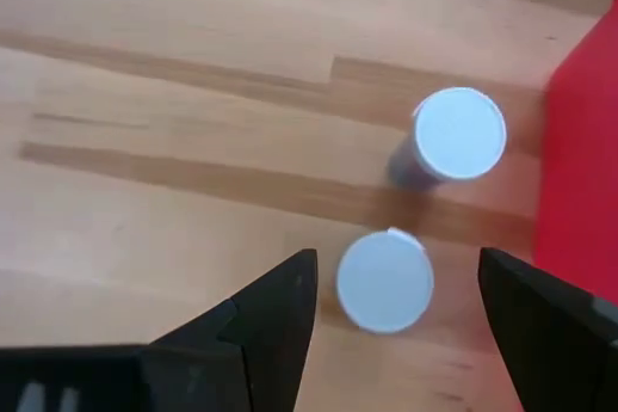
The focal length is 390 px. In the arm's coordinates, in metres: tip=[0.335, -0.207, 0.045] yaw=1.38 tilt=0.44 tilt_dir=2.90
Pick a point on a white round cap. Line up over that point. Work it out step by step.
White round cap: pixel (384, 268)
Going straight down, the gripper lands at: (404, 262)
Error right in the picture ~ -0.006 m
Error up in the picture ~ -0.001 m
Picture right, in the arm's axes = (cos(yaw), sin(yaw)) = (cos(1.38), sin(1.38)) = (0.190, 0.982)
Picture up, in the arm's axes = (-sin(yaw), cos(yaw)) = (-0.982, 0.190)
Move = error right * picture right + error up * picture up = -0.006 * (0.190, 0.982) + (-0.001) * (-0.982, 0.190) = (0.000, -0.006) m
Goal = tip + move = (0.335, -0.207) + (0.000, -0.006) = (0.335, -0.213) m
Length of the move = sqrt(0.000**2 + (-0.006)**2) = 0.006 m
Lined up already (within 0.02 m)? 0.006 < 0.02, so yes
